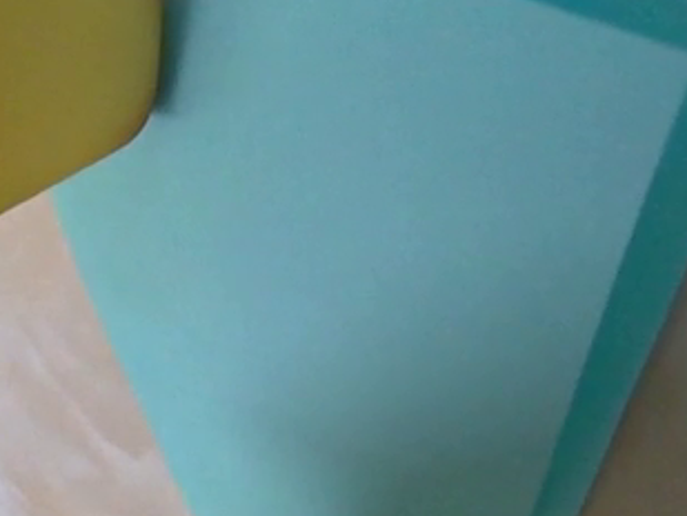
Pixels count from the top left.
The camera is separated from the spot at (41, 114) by 0.070 metres.
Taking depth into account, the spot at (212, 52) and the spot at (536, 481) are 0.048 metres apart.
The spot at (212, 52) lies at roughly 0.082 metres from the camera.
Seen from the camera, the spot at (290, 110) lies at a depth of 0.079 metres.
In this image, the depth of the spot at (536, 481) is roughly 0.075 metres.
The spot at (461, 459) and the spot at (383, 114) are 0.031 metres apart.
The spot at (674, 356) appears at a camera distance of 0.067 metres.
